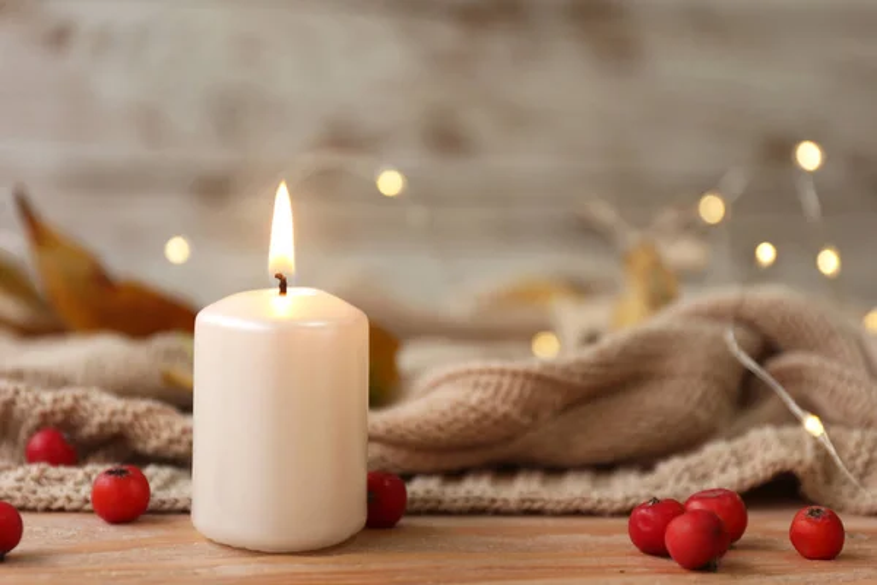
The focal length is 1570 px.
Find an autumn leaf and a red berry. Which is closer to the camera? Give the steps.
Autumn leaf: at (94, 285), depth ~ 66.6 cm
Red berry: at (652, 524), depth ~ 42.9 cm
Compare the depths: 42.9 < 66.6
Closer: red berry
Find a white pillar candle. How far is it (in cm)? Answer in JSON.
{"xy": [279, 414], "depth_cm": 42.5}
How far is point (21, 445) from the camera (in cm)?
49.8
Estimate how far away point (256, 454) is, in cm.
42.5
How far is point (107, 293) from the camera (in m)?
0.669
